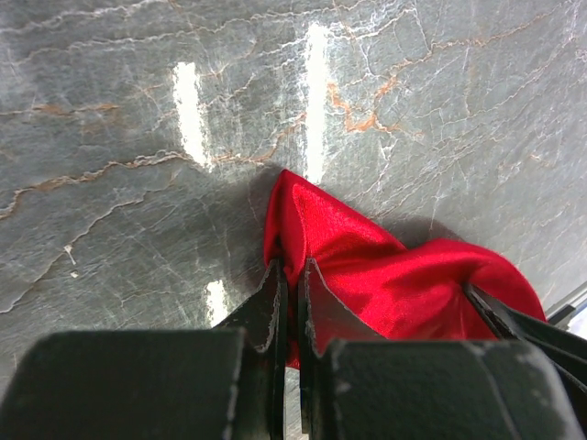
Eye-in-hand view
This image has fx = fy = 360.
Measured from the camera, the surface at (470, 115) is 18.6 cm away.
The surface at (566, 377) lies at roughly 16.6 cm from the camera.
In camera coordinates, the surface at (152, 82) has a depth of 9.9 cm.
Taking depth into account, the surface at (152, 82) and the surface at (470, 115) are 15.7 cm apart.
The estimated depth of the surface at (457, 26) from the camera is 15.2 cm.
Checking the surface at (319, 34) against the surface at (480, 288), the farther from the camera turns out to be the surface at (480, 288).
